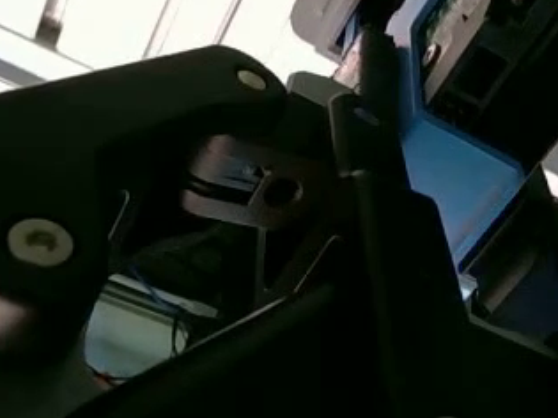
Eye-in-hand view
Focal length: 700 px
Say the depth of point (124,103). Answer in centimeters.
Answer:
9.8
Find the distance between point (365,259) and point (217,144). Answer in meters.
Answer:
0.034
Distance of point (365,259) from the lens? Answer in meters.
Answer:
0.084
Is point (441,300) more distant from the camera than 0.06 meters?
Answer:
Yes
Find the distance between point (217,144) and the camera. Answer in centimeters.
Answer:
10.6
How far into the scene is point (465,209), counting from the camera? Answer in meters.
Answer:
0.125
